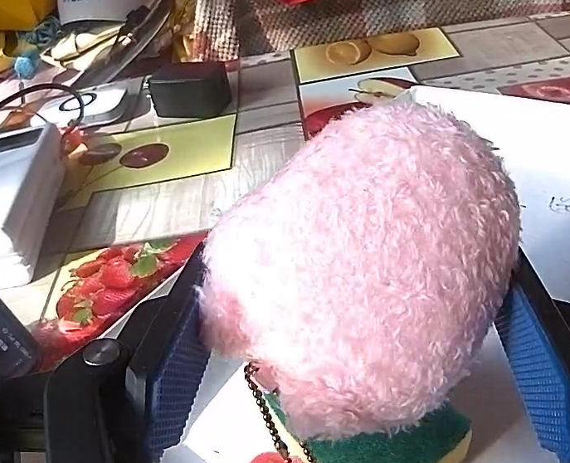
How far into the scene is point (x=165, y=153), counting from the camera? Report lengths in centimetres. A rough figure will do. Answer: Approximately 38 cm.
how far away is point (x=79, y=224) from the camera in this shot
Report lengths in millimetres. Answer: 320 mm.
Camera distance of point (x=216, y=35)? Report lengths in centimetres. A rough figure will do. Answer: Close to 63 cm.
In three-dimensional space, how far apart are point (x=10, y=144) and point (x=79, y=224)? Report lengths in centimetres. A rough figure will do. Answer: Close to 10 cm.
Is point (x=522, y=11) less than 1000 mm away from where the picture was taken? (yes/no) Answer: Yes
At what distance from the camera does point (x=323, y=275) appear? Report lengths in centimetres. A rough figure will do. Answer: It's about 9 cm away.
